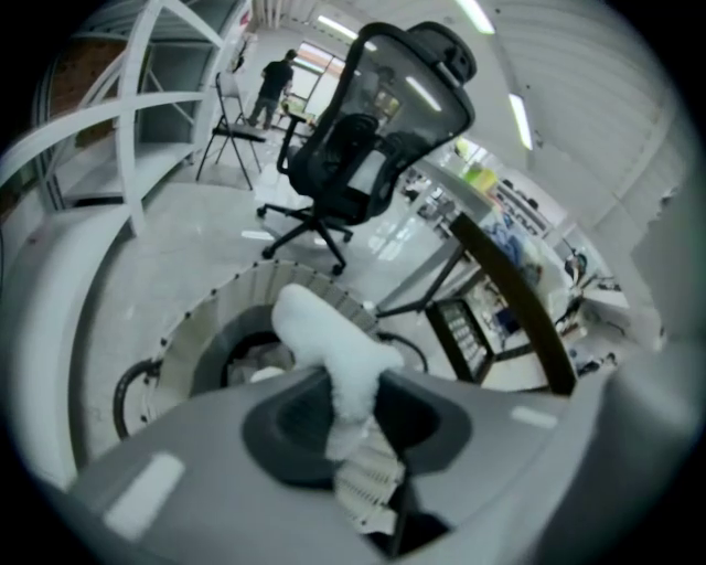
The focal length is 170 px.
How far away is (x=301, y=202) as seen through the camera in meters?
1.277

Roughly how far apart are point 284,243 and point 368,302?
556 millimetres

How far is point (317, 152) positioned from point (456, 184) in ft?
1.842

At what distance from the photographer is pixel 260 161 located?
1.459m

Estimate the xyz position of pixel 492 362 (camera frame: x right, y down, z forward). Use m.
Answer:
(0.627, 0.364, 0.583)

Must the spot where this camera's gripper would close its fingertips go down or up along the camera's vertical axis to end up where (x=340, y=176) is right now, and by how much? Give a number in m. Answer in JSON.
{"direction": "up", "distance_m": 0.430}

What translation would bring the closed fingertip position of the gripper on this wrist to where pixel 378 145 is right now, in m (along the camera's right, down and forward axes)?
(0.072, -0.507, 0.342)

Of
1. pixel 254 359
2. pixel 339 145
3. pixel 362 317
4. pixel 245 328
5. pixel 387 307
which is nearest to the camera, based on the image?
pixel 362 317

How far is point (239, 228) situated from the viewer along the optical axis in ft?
2.573

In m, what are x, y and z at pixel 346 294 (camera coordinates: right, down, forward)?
(-0.014, 0.022, 0.312)

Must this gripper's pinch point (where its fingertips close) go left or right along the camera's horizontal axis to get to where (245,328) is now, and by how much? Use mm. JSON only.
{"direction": "left", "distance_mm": 291}

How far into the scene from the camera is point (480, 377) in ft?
1.675

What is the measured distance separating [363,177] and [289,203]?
0.867m

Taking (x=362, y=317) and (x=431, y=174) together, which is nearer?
(x=362, y=317)

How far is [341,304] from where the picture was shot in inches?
12.63

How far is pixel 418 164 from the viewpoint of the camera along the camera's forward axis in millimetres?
725

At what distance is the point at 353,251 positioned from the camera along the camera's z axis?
1195 millimetres

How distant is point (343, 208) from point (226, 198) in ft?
2.858

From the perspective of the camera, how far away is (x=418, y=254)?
1.805 meters

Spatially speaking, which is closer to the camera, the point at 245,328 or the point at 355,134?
the point at 245,328

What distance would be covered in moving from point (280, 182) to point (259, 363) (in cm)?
154.4

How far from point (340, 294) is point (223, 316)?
0.721ft

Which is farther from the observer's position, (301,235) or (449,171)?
(301,235)

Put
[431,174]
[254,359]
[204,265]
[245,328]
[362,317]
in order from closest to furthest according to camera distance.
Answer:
[362,317]
[245,328]
[254,359]
[204,265]
[431,174]

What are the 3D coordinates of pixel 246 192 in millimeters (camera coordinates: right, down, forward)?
(-788, -660, 1001)

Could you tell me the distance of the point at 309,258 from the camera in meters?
0.917

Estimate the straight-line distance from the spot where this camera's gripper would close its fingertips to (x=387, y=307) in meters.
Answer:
0.836
